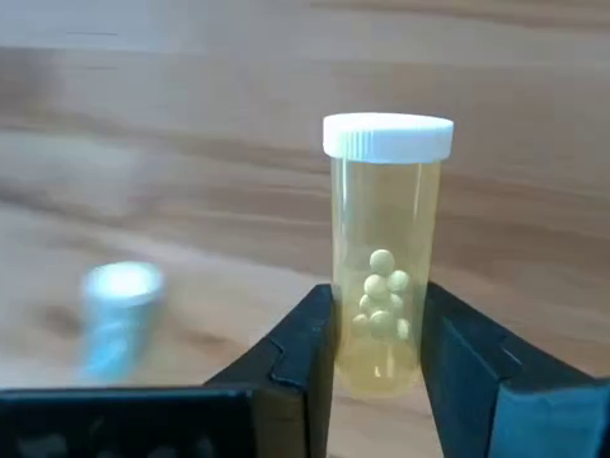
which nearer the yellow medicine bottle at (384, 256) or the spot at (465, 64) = the yellow medicine bottle at (384, 256)
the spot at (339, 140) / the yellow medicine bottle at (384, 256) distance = 2.6 centimetres
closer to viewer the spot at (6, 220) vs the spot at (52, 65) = the spot at (52, 65)
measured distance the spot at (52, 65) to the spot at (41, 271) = 11.9 centimetres
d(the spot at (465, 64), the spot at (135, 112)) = 15.1 centimetres
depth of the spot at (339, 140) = 8.2 centimetres
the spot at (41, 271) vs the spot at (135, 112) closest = the spot at (135, 112)
